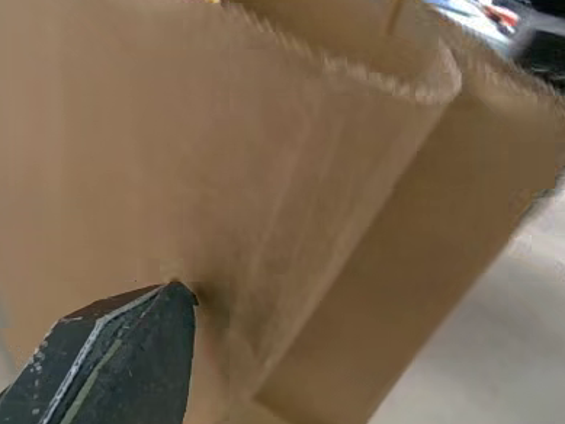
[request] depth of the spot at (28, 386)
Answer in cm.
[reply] It's 6.2cm away.
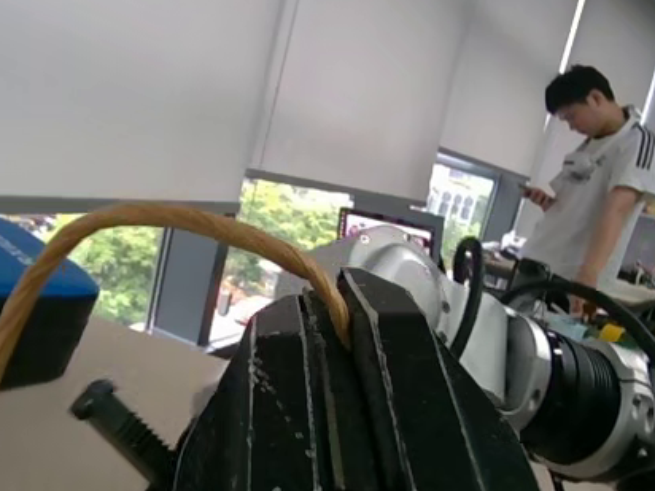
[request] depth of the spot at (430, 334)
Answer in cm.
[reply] It's 7.5cm away.
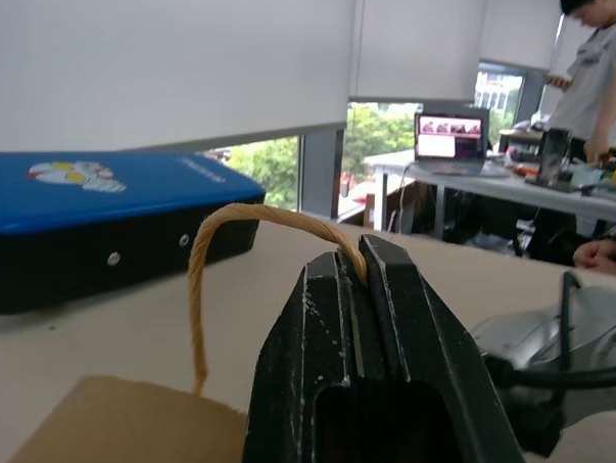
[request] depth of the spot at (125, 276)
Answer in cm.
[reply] It's 43.5cm away.
